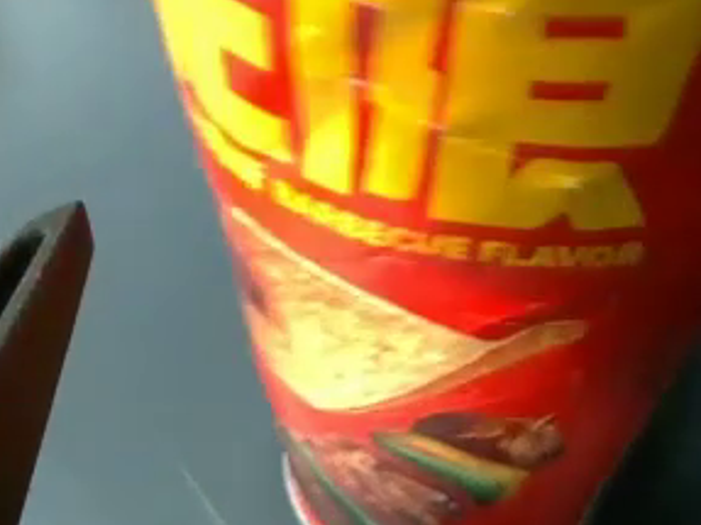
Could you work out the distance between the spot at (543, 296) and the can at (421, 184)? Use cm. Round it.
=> 2cm
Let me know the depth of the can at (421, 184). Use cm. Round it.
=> 7cm
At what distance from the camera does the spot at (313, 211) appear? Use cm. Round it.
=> 7cm
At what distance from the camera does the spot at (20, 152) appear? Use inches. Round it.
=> 10in
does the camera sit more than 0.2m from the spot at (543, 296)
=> no
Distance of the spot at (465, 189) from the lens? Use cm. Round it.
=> 7cm
